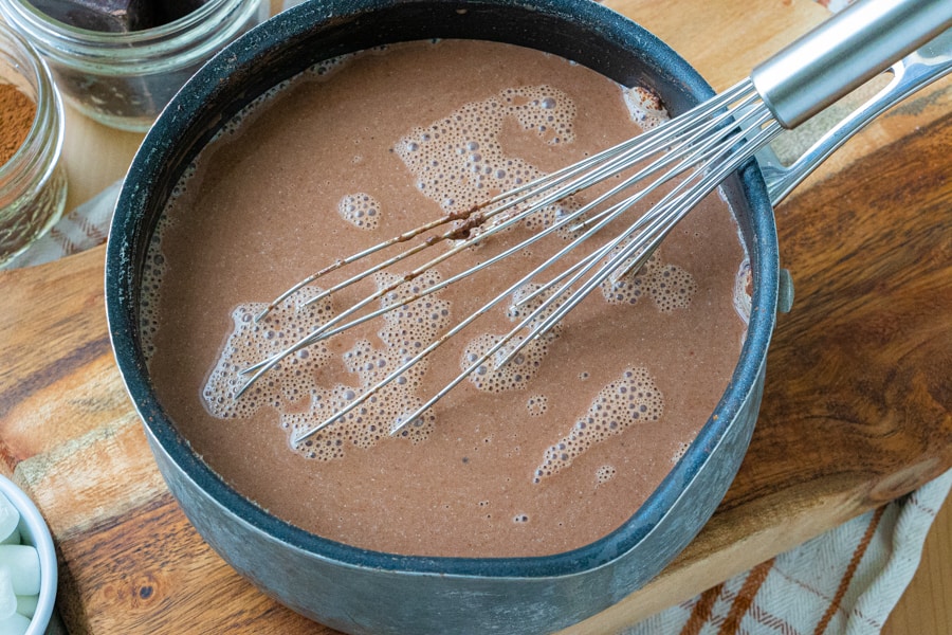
Point 189,256 and the hot chocolate at 493,421 are 3.7 inches apart.
The camera sees the hot chocolate at 493,421 at a depth of 17.4 inches.
The photo places point 189,256 at a depth of 18.0 inches.
Relative to the camera, point 828,381 sits at a depth of 19.8 inches.
The Euclidean distance from point 900,381 to point 387,142 measures 6.7 inches.
Looking through the camera, point 900,381 is about 19.9 inches away.
